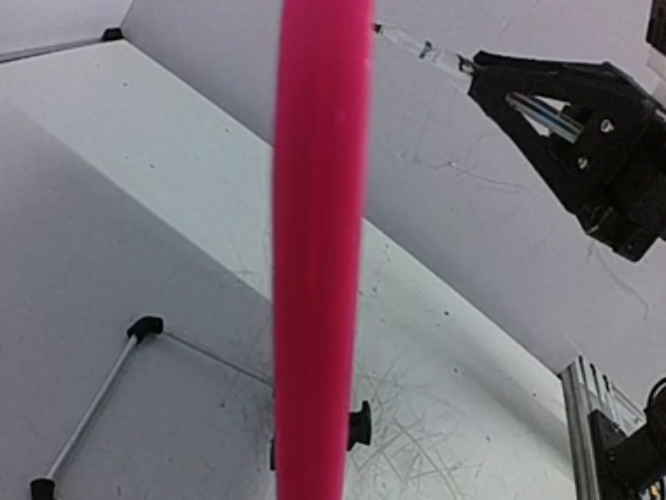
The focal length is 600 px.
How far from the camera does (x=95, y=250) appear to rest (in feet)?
1.288

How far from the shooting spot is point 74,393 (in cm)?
29.7

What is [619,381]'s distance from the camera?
722 millimetres

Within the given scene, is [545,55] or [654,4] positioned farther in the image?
[545,55]

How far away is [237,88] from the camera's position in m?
0.719

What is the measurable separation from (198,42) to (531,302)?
52.6 cm

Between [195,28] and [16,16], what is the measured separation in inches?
9.52

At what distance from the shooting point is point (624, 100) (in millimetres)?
248

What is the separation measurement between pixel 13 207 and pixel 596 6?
0.598 metres

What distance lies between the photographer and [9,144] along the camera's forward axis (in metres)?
0.418

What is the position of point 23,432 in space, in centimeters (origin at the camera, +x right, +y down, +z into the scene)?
(-15.4, 8.9, 26.0)

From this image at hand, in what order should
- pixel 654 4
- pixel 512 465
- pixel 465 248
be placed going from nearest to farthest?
pixel 654 4
pixel 512 465
pixel 465 248

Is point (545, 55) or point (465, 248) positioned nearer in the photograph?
point (545, 55)

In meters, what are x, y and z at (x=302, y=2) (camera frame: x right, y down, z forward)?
(-0.002, -0.018, 0.041)

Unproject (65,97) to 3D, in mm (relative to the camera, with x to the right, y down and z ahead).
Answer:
(-251, -147, 515)

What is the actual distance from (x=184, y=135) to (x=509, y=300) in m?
0.431

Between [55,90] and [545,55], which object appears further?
[545,55]

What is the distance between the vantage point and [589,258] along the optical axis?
26.69 inches

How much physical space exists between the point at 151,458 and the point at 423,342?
32.7 centimetres

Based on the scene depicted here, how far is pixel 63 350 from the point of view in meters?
0.315

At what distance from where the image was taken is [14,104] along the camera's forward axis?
0.459 metres

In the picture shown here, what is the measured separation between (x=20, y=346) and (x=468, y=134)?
524mm

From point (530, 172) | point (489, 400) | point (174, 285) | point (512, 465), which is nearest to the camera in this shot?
point (174, 285)
